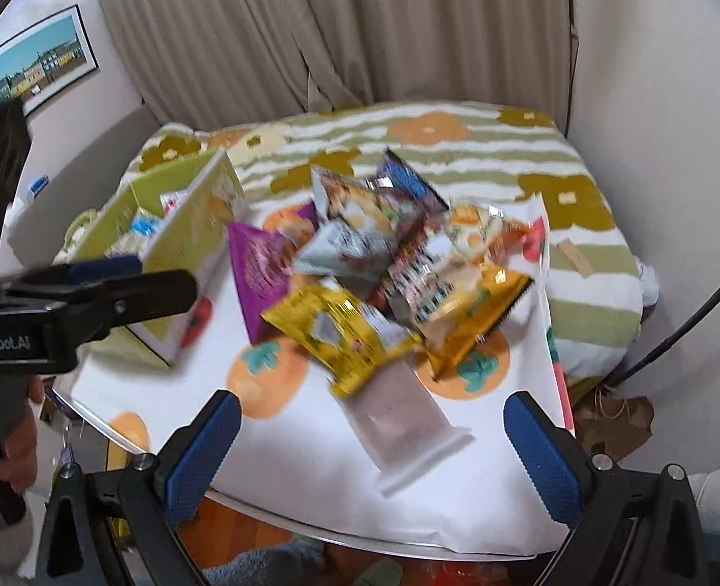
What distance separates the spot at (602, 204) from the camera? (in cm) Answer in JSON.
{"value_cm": 57.0}
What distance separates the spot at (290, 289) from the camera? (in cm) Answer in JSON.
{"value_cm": 29.7}
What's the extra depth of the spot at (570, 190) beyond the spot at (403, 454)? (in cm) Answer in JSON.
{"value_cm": 41.8}
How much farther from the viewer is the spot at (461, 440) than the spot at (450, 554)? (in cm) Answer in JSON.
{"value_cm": 6.3}
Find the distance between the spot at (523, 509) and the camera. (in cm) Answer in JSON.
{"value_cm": 16.7}
